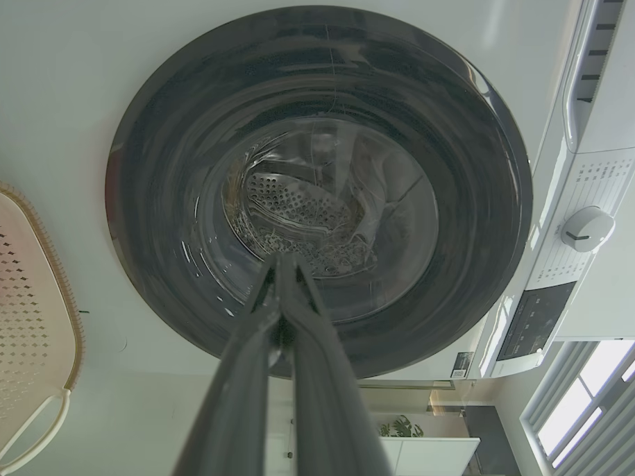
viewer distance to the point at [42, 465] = 524 millimeters
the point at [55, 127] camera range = 350 millimeters
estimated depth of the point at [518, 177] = 350 millimeters
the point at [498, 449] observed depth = 3065 millimeters
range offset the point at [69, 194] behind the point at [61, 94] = 62 millimeters
